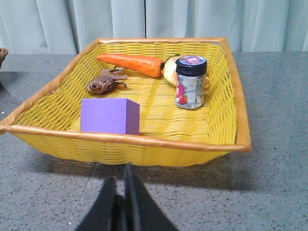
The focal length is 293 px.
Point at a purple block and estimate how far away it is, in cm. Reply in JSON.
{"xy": [108, 115], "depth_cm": 34.7}
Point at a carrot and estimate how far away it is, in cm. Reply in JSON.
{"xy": [131, 65], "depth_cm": 60.4}
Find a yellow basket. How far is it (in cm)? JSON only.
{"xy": [131, 143], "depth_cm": 31.7}
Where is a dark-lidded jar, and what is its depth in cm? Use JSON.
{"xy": [191, 81], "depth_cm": 46.3}
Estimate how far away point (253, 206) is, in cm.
31.9
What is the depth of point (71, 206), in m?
0.338
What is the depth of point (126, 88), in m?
0.583
